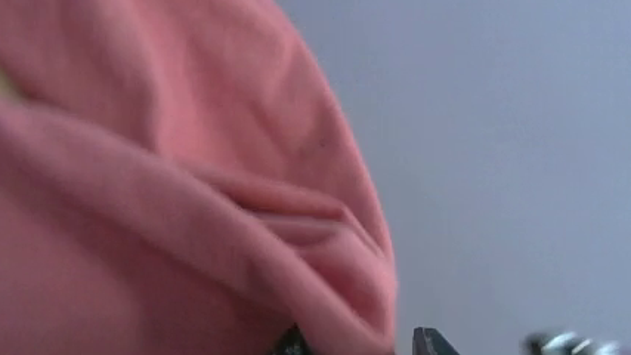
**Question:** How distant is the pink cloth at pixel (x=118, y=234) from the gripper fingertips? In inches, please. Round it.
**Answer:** 3

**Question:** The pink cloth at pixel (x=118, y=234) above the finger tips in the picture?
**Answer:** yes

